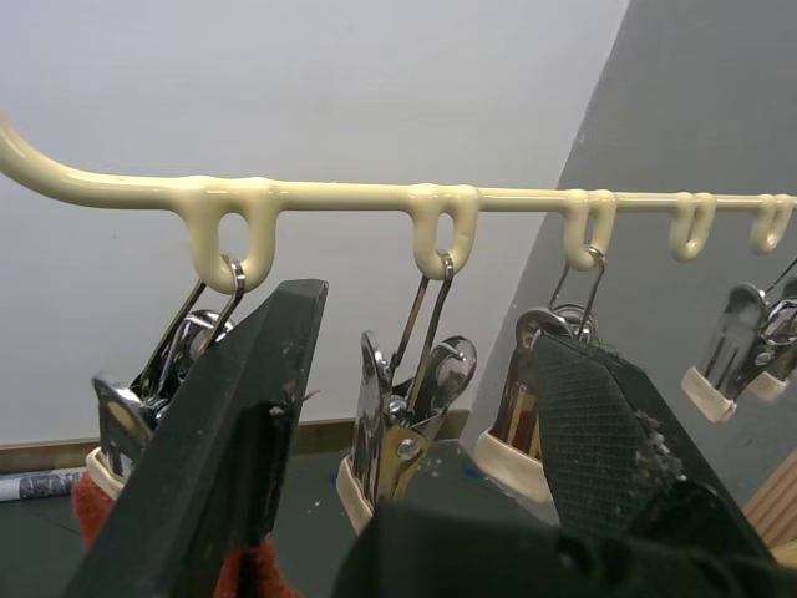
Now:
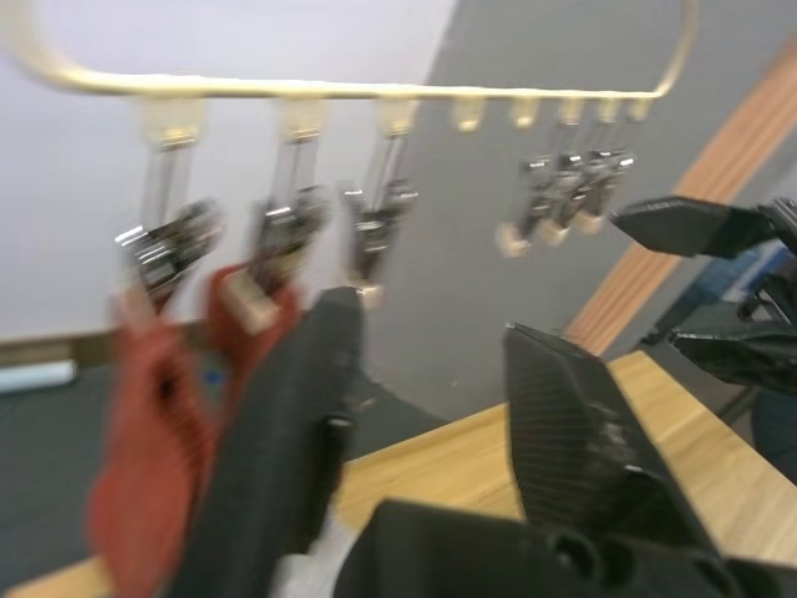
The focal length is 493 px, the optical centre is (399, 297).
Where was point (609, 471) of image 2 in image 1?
on the gripper
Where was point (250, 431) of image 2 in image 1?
on the gripper
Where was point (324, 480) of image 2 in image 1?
on the gripper
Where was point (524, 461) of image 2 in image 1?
on the gripper
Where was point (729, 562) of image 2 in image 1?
on the gripper
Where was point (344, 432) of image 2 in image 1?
on the gripper
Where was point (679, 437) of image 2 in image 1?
out of view
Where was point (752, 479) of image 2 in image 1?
out of view
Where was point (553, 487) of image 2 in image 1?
on the gripper
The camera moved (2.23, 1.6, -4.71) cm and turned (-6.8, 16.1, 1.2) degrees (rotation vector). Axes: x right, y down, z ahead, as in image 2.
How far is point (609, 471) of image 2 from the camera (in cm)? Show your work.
Same point in image 1: it moves with the camera, so can't triangulate
Estimated depth ≈ 6.6 cm
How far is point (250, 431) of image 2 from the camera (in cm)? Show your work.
Same point in image 1: it moves with the camera, so can't triangulate
Estimated depth ≈ 6.5 cm
